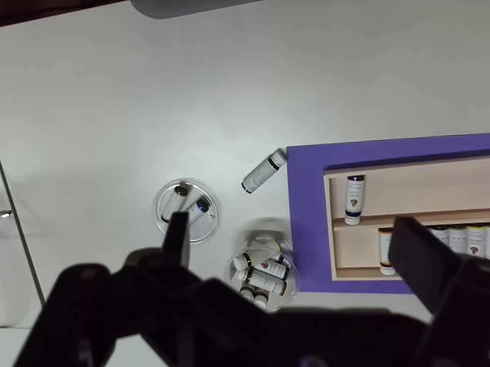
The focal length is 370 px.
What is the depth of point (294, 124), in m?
0.569
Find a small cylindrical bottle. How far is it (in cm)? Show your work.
Position in the image: (271, 164)
Edges: (244, 188), (284, 153)
Span in pixels = √((284 - 244)² + (188 - 153)²) = 53 px
True span ≈ 8.5 cm
Depth = focal length · true span / span in pixels = 370 · 8.5 / 53 = 59.3 cm
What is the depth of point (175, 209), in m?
0.631
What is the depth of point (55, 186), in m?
0.685
